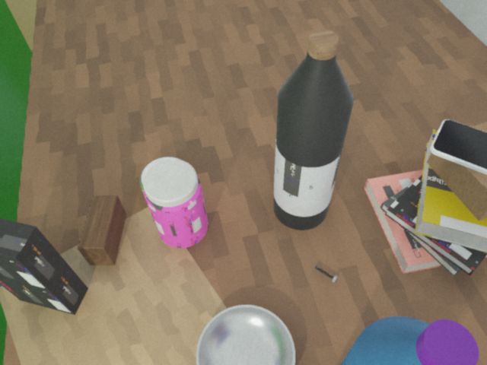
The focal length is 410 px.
1. Taking the box @ (37, 269) as the closer one, how much farther is the block @ (103, 230)?
(a) 80 mm (b) 116 mm
(b) 116 mm
2. How far are the jar @ (176, 202) and the bottle @ (310, 134) from each other?
(a) 370 mm (b) 194 mm
(b) 194 mm
3. Tell me the distance from the viewpoint to the jar @ (176, 202).
(a) 773 mm (b) 1619 mm (c) 534 mm (d) 1119 mm
(c) 534 mm
4. Not the pixel distance, the real one: how far is the block @ (103, 230) from pixel (457, 257)?
(a) 488 mm (b) 1301 mm (c) 796 mm
(a) 488 mm
5. What depth would a depth sensor at the camera report for the bottle @ (310, 134)?
(a) 471 mm (b) 286 mm
(a) 471 mm
6. distance the box @ (37, 269) and pixel (338, 226)
(a) 423 mm (b) 660 mm
(a) 423 mm
